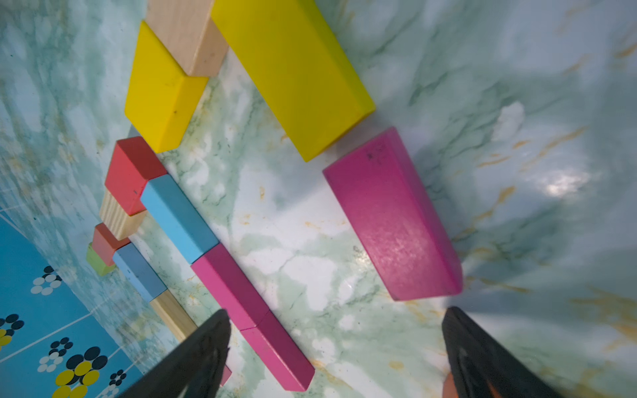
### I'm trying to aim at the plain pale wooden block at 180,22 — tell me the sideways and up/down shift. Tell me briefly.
That's 2.4 inches to the left and 4.2 inches up.

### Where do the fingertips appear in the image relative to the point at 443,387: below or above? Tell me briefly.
In the image, the fingertips are above the point at 443,387.

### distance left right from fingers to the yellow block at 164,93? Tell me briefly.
Best guess: 3.2 inches to the left.

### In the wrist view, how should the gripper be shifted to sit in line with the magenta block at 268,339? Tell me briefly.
Just 1.8 inches to the left and 2.7 inches down.

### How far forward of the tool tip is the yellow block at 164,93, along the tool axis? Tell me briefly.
Still 2.0 inches.

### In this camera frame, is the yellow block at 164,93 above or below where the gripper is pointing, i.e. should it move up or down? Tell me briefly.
Looks like up.

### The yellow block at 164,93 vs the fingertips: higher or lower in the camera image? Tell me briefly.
The yellow block at 164,93 is higher in the camera image.

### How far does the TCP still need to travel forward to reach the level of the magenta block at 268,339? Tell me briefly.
The magenta block at 268,339 is 1.4 inches ahead.

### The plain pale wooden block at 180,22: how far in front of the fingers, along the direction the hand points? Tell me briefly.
Around 1.7 inches forward.

